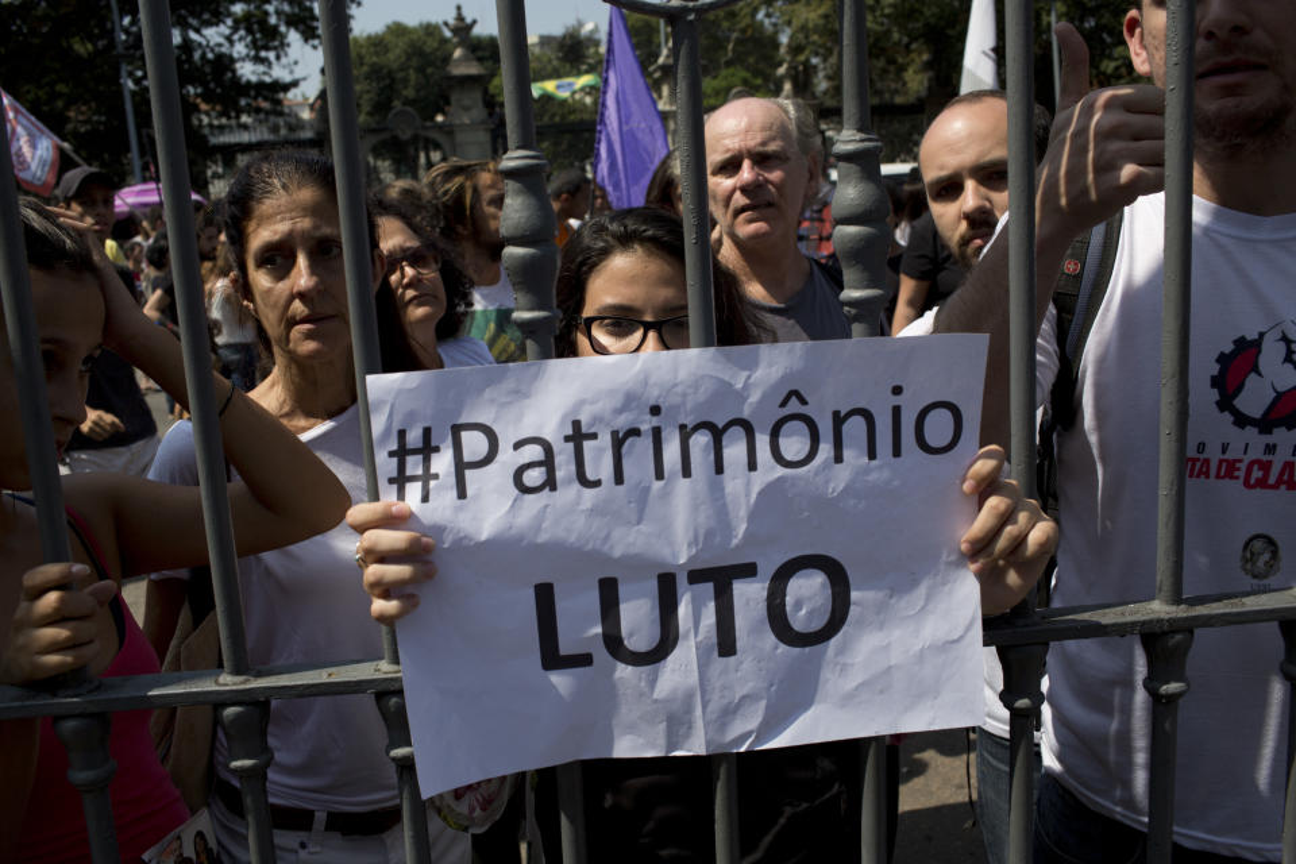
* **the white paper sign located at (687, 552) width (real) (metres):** 0.40
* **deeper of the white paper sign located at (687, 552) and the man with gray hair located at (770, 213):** man with gray hair
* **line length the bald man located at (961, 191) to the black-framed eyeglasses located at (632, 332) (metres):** 0.80
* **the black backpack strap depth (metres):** 1.38
